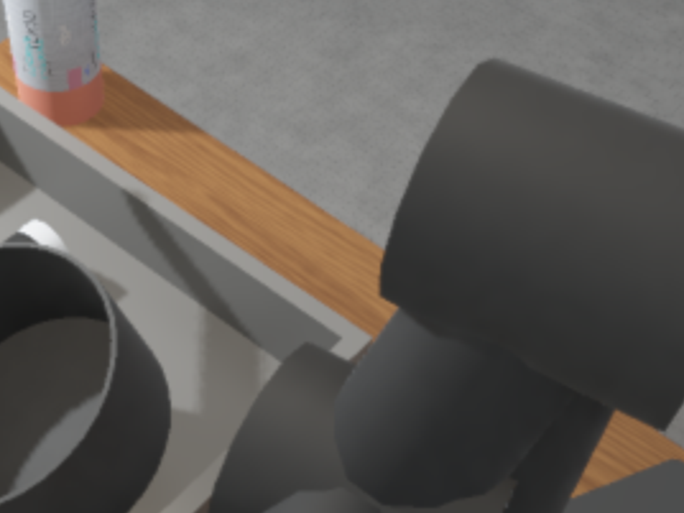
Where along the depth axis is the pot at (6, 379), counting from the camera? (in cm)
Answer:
71.1 centimetres.
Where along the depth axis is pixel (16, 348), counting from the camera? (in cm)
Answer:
72.1 centimetres.
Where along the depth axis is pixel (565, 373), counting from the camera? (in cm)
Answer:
32.0 centimetres.
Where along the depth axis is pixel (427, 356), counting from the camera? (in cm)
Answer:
34.2 centimetres.
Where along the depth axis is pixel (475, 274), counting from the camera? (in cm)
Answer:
31.2 centimetres.
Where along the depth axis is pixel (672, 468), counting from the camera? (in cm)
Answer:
77.2 centimetres.
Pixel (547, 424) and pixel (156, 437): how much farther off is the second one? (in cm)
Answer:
30.3 centimetres.
